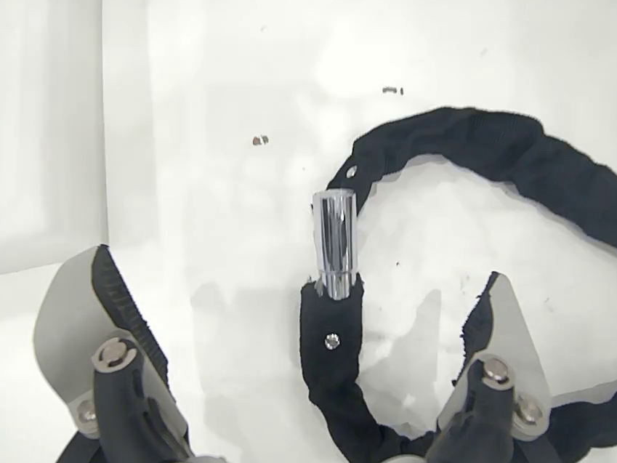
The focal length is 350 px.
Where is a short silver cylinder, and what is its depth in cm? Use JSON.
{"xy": [334, 234], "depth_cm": 14.8}
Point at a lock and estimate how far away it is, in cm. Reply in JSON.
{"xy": [594, 198], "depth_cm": 15.8}
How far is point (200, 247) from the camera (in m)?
0.194
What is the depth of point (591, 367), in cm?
16.0
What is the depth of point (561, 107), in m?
0.182
